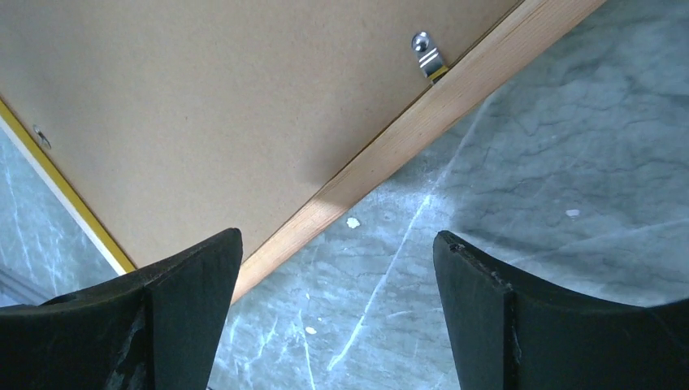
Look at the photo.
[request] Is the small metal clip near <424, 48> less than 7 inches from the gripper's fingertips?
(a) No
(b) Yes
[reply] b
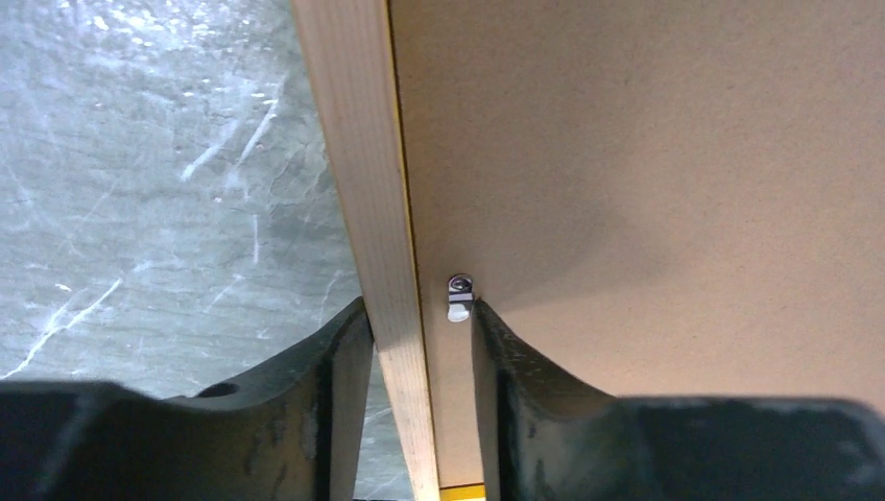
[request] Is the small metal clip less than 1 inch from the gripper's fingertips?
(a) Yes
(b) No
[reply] a
